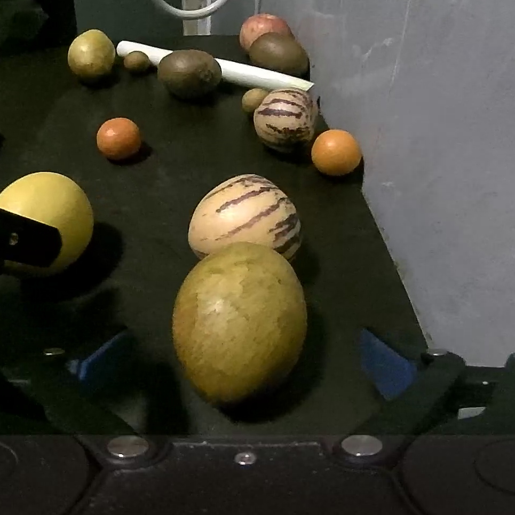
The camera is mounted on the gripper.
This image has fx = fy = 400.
Would the greenish-brown oval fruit at (x=239, y=321) go between two walls 40 millimetres apart?
Answer: Nope
Compute the norm of the vector from the apple at (x=263, y=30) to the yellow fruit at (x=49, y=209). Measure in millimetres.
Answer: 347 millimetres
Which is closest to the camera between the yellow fruit at (x=49, y=209) and the white stalk at (x=242, y=73)?
Answer: The yellow fruit
Which of these two is further from the camera: the greenish-brown oval fruit at (x=239, y=321), the pear at (x=90, y=54)?
Answer: The pear
